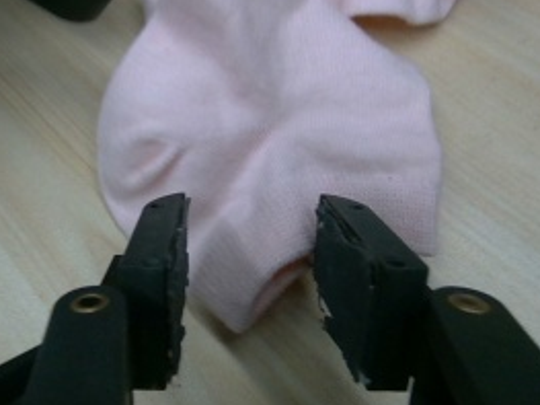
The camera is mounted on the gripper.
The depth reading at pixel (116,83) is 0.124 meters.
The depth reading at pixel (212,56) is 0.127 meters.
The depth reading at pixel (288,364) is 0.115 meters.
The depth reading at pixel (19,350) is 0.115 meters.
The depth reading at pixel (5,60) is 0.152 meters.
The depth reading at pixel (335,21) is 0.126 meters.
